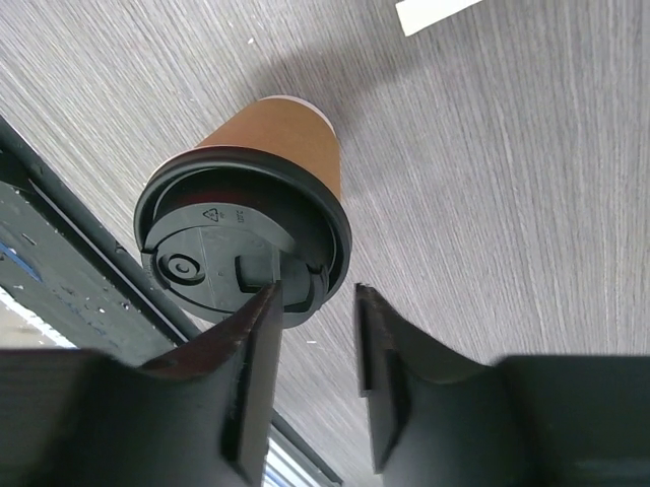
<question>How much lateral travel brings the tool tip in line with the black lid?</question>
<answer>3.0 centimeters left.</answer>
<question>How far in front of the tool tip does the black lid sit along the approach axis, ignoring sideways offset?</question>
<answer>Approx. 1.2 centimeters.</answer>
